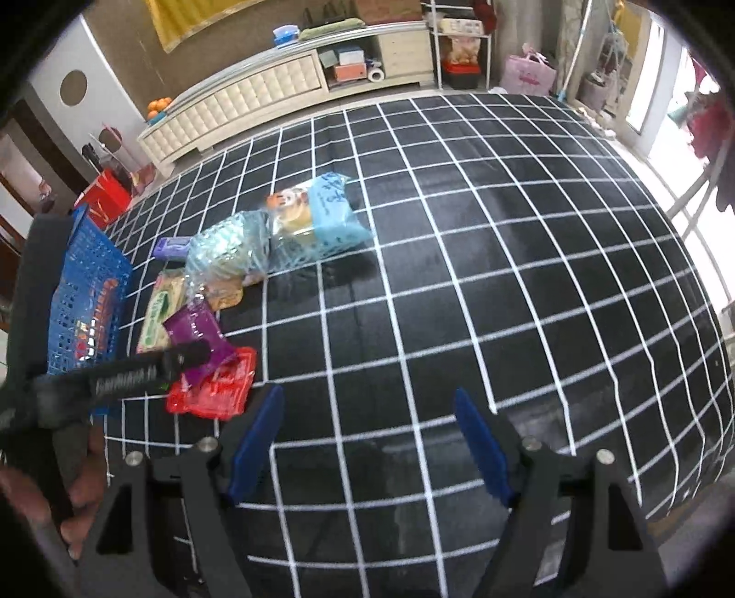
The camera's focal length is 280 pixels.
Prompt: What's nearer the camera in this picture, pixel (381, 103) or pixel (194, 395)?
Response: pixel (194, 395)

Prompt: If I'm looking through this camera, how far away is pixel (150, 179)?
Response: ~136.9 centimetres

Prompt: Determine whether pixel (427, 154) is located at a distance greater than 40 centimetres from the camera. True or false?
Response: false

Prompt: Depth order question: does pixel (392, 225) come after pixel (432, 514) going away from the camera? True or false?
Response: true

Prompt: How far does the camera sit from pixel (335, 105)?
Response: ~116.7 centimetres

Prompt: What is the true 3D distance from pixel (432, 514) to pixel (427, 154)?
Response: ~31.9 centimetres

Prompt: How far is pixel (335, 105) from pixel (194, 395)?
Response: ~149.9 centimetres

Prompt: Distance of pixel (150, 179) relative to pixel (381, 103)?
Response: ~197.0 centimetres

